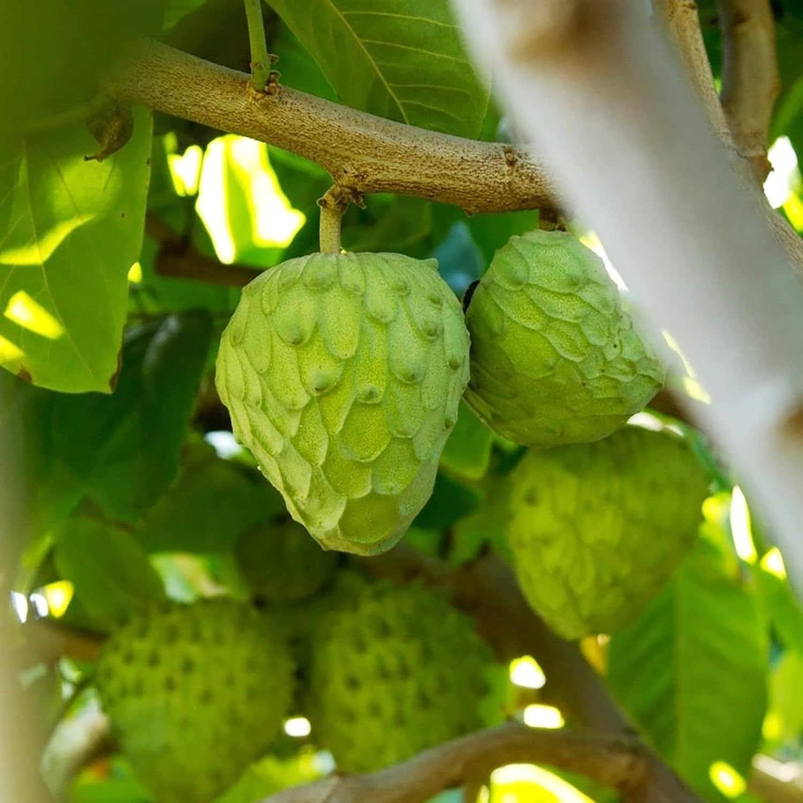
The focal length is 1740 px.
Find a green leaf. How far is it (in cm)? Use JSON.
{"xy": [136, 416], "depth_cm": 97.3}
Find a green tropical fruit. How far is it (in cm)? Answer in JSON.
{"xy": [347, 388], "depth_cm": 64.2}
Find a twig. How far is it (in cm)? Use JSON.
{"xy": [337, 134], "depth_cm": 66.0}
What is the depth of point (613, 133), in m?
0.376
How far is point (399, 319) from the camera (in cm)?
64.9
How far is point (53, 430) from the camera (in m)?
0.969
